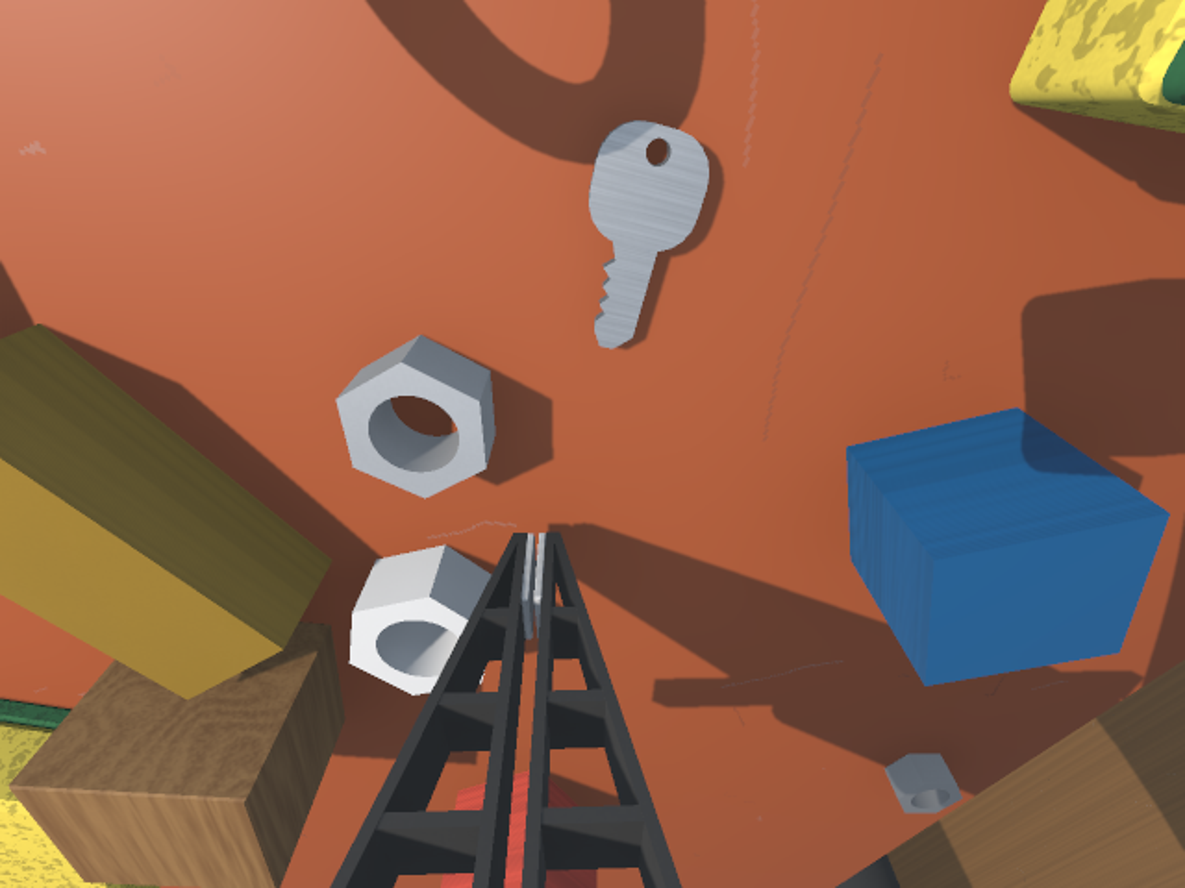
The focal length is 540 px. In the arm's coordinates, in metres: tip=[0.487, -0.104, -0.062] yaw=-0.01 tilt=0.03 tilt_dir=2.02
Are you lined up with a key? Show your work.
Key: at (641, 213)
Spot straight below the gripper: (540, 530)
Gap right in the image ≈ 0.020 m
Gap up in the image ≈ 0.072 m
Image right, in the arm's axes = (cos(yaw), sin(yaw)) = (cos(-0.01), sin(-0.01)) = (1.000, -0.010)
Image up, in the arm's axes = (-sin(yaw), cos(yaw)) = (0.010, 1.000)
Move = gap right × image right + gap up × image up = 0.020 × (1.000, -0.010) + 0.072 × (0.010, 1.000) = (0.021, 0.072) m
Goal = tip + move = (0.487, -0.104) + (0.021, 0.072) = (0.508, -0.032) m
Length of the move = √(0.021² + 0.072²) = 0.075 m
Lined up (within 0.02 m)? 0.075 ≥ 0.02, so no
